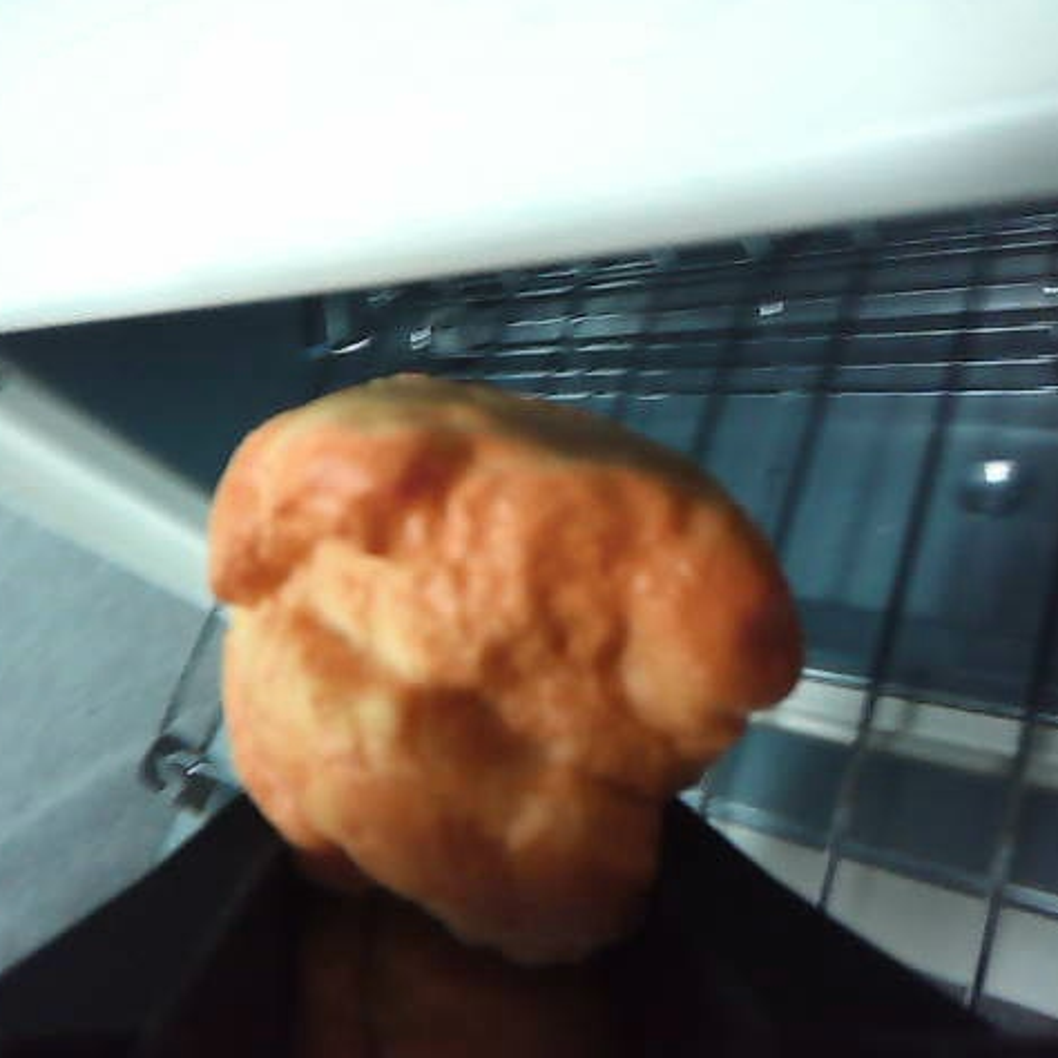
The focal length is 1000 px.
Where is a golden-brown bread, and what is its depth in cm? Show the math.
Pixel: (512, 621)
Edges: (211, 541), (714, 756)
Size in the image = sqrt((714 - 211)^2 + (756 - 541)^2) = 547 px
Physical size: about 4.6 cm
Depth = focal length * physical size / size in the image = 1000 * 4.6 / 547 = 8.4 cm
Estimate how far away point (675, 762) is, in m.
0.081
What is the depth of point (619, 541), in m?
0.080
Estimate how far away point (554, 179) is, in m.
0.077
